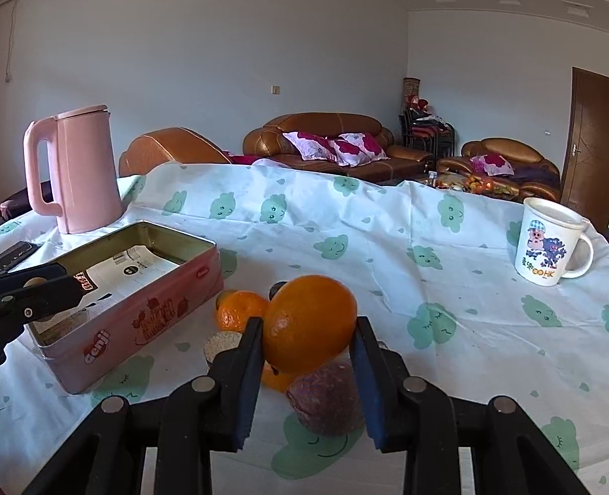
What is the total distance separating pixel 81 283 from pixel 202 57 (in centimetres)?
265.8

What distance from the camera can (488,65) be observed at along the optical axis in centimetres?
317.9

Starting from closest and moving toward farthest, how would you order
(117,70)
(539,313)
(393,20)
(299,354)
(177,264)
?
(299,354)
(539,313)
(177,264)
(117,70)
(393,20)

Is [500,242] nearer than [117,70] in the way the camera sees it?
Yes

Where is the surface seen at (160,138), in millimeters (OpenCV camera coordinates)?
(-747, -566, 1401)

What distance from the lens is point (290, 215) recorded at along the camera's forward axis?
0.484 metres

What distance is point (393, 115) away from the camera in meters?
4.202

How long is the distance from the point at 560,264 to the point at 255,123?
9.676ft

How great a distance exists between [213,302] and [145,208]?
32.2 centimetres

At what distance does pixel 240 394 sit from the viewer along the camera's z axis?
74mm

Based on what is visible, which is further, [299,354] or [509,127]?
[509,127]

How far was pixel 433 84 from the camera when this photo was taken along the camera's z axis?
391.7cm

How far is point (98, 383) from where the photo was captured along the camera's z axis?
7.20 inches

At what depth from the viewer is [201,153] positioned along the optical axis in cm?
137.5

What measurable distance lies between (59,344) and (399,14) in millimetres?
5321

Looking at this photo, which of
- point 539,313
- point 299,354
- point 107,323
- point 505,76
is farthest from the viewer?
point 505,76

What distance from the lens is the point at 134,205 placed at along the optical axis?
20.61 inches

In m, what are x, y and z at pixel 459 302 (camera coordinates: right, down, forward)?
(0.163, 0.058, 0.293)

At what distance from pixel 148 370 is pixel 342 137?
3.163 meters

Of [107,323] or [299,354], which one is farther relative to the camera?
[107,323]

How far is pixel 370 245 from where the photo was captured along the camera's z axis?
398 mm

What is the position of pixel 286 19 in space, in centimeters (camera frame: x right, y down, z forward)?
(-19.2, -239.3, 258.1)

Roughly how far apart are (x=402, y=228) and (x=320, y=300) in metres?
0.371
